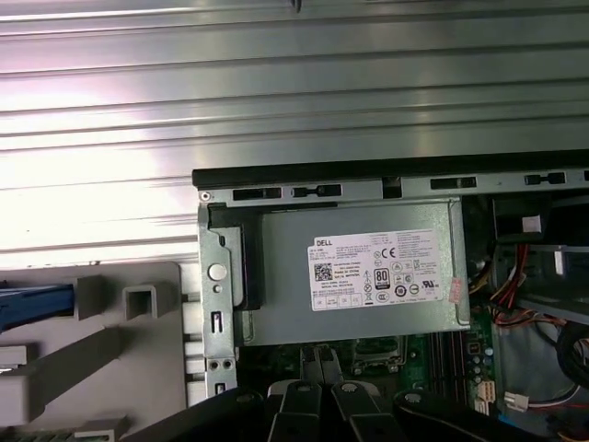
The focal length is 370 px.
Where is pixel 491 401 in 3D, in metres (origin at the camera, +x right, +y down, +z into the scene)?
(0.187, 0.167, 0.342)

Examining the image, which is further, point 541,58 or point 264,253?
point 541,58

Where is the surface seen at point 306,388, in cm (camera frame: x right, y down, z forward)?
(0.4, 5.0, 11.2)

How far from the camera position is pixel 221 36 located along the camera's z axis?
1.243 feet

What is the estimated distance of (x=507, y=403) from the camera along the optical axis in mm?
356

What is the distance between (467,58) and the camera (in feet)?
1.27

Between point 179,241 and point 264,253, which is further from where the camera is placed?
point 179,241

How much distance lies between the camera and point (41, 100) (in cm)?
37.0

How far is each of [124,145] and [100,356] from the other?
0.674ft

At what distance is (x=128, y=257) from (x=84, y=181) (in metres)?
0.09

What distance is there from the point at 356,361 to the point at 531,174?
0.22 metres

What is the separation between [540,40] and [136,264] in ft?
1.60

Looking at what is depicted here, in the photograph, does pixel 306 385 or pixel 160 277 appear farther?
pixel 160 277

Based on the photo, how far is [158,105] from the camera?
0.37 metres

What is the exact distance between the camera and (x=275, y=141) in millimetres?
376

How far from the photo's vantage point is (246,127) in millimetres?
376

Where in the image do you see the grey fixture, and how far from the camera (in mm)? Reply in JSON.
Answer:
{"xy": [102, 364], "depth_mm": 323}

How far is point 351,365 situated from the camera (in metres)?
0.35

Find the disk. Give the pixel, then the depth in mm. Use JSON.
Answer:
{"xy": [32, 307], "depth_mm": 270}

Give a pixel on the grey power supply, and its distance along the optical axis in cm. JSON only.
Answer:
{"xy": [368, 277], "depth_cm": 21.3}
